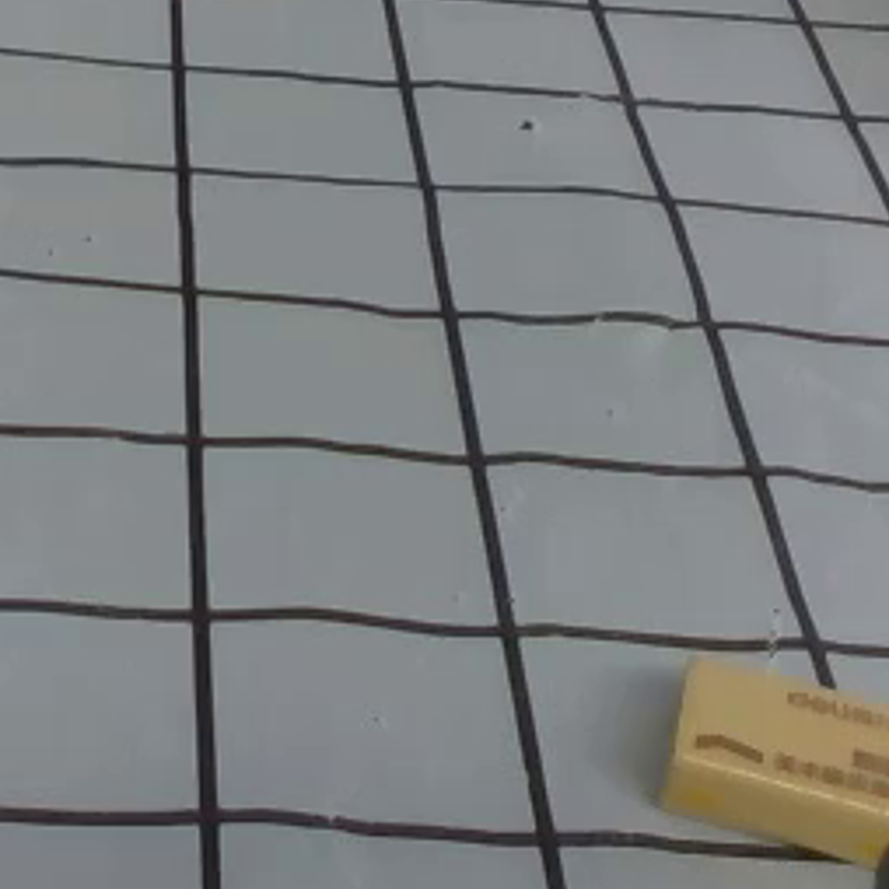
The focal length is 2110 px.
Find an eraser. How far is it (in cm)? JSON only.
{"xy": [785, 757], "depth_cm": 29.4}
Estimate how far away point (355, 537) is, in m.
0.335
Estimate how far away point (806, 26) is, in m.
0.475
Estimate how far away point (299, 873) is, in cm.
28.6
